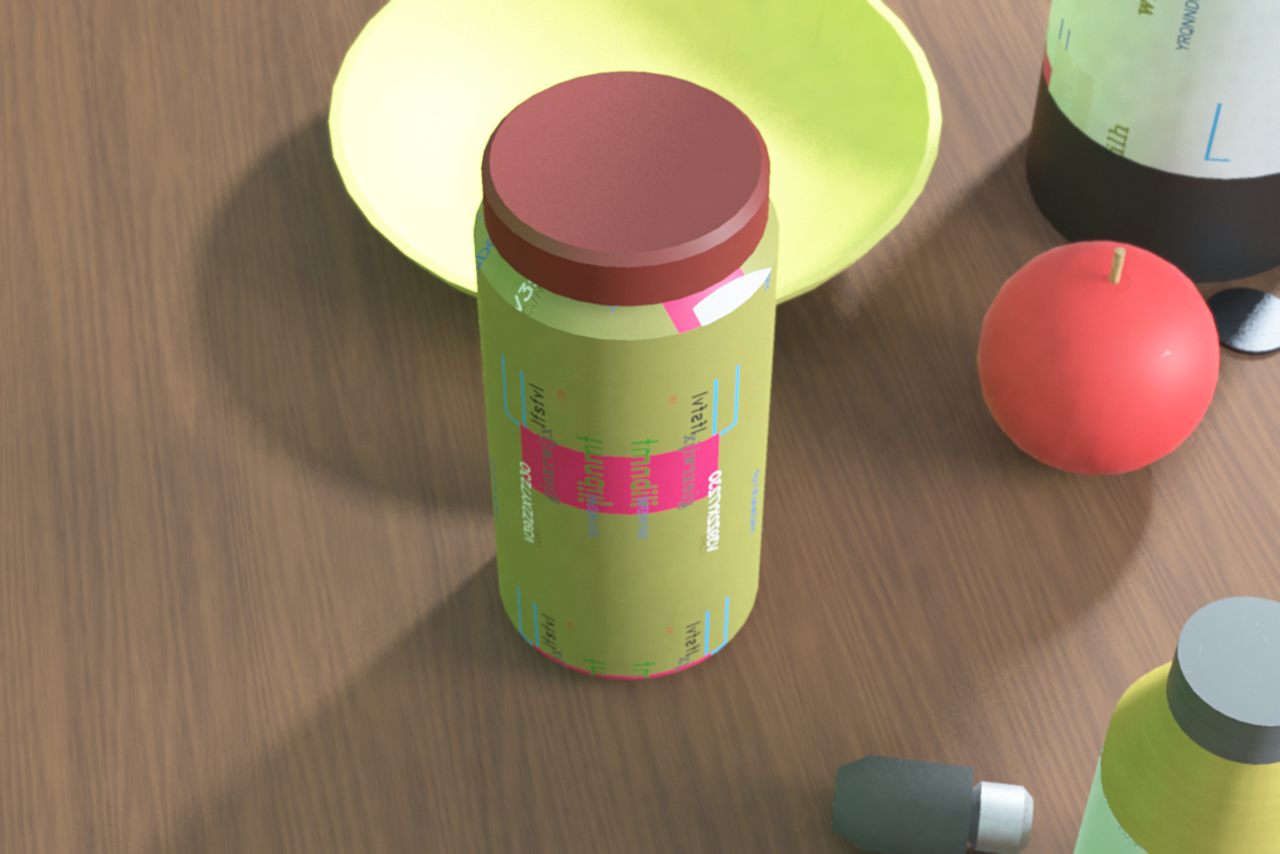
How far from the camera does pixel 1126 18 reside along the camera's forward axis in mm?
591

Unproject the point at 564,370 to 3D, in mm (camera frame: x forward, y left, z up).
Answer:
(469, 16, 12)

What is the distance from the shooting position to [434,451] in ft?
1.977

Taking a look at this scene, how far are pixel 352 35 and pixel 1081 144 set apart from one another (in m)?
0.235

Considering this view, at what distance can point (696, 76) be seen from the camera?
0.696 metres

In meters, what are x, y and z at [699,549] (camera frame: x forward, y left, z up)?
(0.516, -0.014, -0.028)

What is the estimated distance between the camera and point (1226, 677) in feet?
1.403

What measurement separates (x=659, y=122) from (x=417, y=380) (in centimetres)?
16.9

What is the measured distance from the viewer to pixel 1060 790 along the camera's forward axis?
0.533m

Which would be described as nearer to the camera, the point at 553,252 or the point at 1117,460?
the point at 553,252

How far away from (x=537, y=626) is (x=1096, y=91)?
0.214m

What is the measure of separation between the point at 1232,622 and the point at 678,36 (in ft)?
1.062

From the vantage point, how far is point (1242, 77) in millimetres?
588

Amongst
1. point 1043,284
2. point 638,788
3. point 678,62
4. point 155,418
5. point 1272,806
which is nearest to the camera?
point 1272,806

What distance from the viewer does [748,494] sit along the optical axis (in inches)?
20.44

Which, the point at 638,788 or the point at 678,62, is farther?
the point at 678,62

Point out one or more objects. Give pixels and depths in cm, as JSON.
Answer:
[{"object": "coin", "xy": [1246, 320], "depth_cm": 63.2}, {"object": "plug", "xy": [927, 808], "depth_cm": 50.6}]

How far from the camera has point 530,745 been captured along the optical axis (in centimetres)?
54.1
